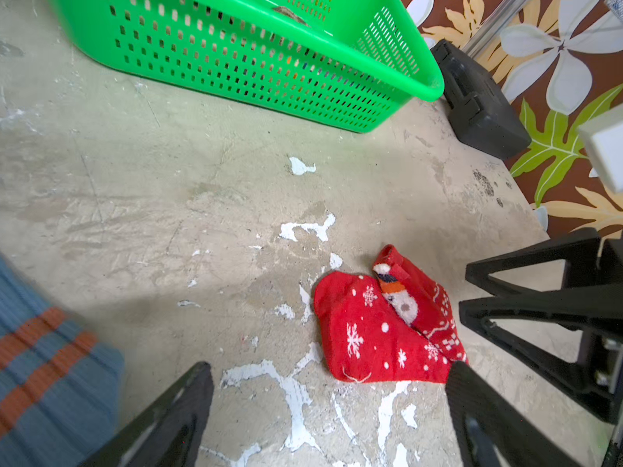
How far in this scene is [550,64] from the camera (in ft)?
1.728

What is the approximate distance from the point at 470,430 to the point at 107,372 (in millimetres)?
155

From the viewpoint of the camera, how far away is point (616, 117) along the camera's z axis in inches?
3.94

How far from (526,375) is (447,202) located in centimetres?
21.8

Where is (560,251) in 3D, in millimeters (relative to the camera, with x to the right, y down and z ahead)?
(162, 11, 156)

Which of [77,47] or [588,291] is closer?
[588,291]

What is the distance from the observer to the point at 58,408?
0.119 metres

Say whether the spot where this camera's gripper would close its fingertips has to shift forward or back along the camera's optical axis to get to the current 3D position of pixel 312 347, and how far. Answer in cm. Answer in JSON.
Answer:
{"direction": "forward", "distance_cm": 9.5}

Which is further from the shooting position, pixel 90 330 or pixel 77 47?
pixel 77 47

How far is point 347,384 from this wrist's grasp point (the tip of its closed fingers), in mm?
110

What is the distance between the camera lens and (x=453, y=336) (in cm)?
20.9

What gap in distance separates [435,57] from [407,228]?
451mm

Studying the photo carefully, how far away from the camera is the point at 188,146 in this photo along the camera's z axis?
219 mm

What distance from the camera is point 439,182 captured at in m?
0.380

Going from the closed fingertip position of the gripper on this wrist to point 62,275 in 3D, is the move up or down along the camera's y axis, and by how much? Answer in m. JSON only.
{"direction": "up", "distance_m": 0.028}

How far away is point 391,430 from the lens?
0.190 meters

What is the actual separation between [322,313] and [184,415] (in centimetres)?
12.9

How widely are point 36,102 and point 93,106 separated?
2.8cm

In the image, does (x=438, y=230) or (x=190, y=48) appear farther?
(x=438, y=230)

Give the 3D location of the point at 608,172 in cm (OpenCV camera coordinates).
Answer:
(13.2, -2.6, 10.5)

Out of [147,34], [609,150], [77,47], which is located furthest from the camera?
[77,47]

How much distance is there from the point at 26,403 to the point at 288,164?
8.37 inches

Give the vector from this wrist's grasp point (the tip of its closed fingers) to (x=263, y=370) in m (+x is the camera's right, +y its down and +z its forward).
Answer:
(-0.038, 0.032, 0.075)

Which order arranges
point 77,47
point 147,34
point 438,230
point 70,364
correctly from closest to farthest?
point 70,364
point 147,34
point 77,47
point 438,230

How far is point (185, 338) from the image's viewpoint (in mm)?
162

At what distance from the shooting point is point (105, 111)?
0.664 feet

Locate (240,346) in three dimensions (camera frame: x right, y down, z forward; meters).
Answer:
(-0.044, 0.067, 0.172)
